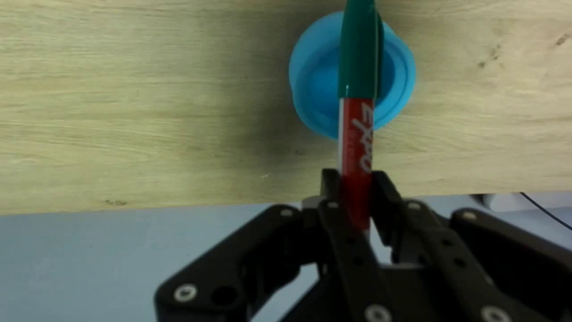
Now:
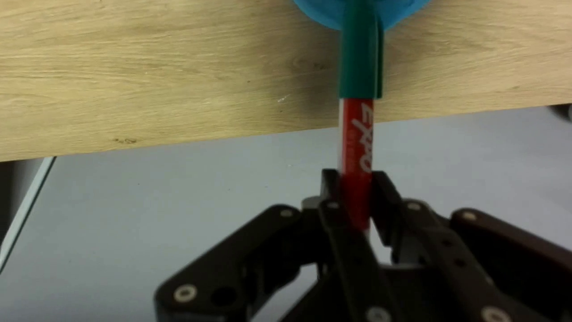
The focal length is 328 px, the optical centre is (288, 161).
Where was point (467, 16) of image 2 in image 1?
[407, 128]
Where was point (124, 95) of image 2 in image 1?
[129, 163]
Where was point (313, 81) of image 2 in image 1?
[292, 164]
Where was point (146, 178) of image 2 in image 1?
[101, 240]
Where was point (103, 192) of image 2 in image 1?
[49, 254]
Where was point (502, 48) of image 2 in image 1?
[431, 151]
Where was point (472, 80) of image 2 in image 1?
[411, 172]
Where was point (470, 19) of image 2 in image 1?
[409, 130]
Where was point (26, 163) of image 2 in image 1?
out of view
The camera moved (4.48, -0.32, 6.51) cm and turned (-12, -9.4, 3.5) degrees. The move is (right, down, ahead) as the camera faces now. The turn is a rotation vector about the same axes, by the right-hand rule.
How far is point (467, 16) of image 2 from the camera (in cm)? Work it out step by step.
Match in image 1: (407, 128)
Lens distortion: small
Corrected for the turn = (407, 128) rotated by (12, 9.4, -3.5) degrees = (476, 40)
Disparity in y = 40 − 16 = 24 px
Pixels from centre = 40 − 161 = -121 px
Depth = (focal length × move down − pixels from centre × move ahead) / disparity = (328 × (-0.32) − (-121) × 6.51) / 24 = (-104.96 − (-787.71)) / 24 = 682.75 / 24 = 28.4 cm
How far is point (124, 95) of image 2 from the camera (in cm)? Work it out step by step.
Match in image 1: (129, 163)
Lens distortion: small
Corrected for the turn = (129, 163) rotated by (12, 9.4, -3.5) degrees = (187, 103)
Disparity in x = 187 − 124 = 63 px
Pixels from centre = 187 − 288 = -101 px
Depth = (focal length × move right − pixels from centre × move ahead) / disparity = (328 × 4.48 − (-101) × 6.51) / 63 = (1469.44 − (-657.51)) / 63 = 2126.95 / 63 = 33.8 cm
